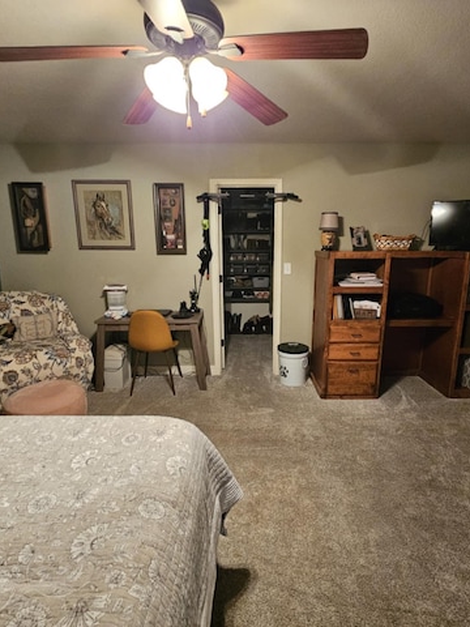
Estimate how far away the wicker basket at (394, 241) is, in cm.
295.5
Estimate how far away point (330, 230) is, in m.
3.085
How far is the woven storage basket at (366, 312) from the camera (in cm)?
295.7
